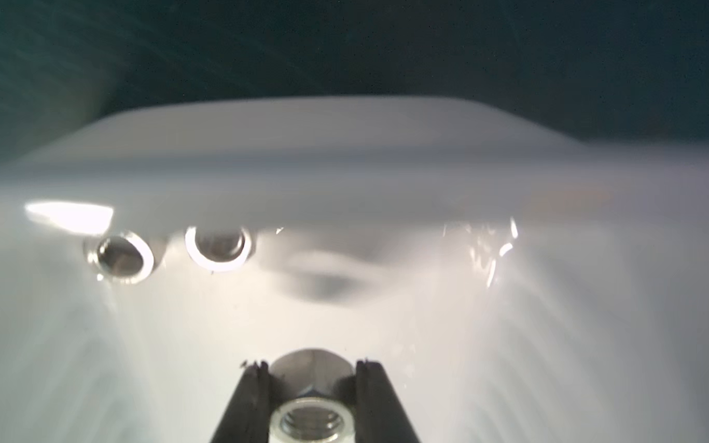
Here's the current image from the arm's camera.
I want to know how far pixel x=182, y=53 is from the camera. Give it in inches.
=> 2.9 inches
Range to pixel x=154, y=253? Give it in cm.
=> 9.5 centimeters
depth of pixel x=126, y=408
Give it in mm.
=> 125 millimeters
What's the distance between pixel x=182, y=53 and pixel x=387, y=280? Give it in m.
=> 0.090 meters
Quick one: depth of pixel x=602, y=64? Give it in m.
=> 0.097 meters
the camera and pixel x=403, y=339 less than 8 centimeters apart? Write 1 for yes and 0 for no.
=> 0
